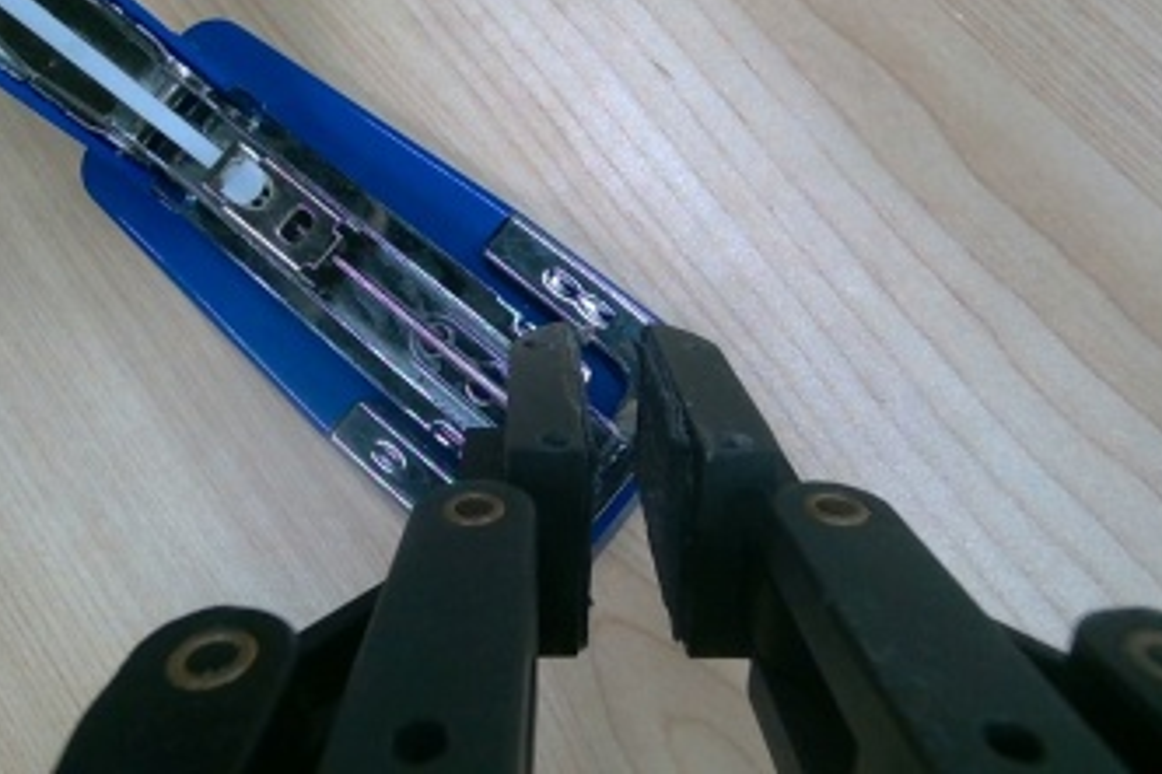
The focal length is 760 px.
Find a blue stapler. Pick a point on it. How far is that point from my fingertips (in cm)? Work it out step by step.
Where the fingertips would meet: pixel (608, 397), depth ≈ 11.2 cm
Blue stapler: pixel (376, 278), depth ≈ 14.6 cm
Ahead = object depth - fingertip depth = 14.6 - 11.2 = 3.4 cm
Right of the fingertips ≈ -4.2 cm
Down from the fingertips ≈ -2.1 cm
Total distance = √(ahead² + right² + down²) = √(3.4² + (-4.2)² + (-2.1)²) = 5.8 cm
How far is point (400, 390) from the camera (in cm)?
14.6
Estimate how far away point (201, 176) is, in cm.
14.0
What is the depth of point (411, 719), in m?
0.047
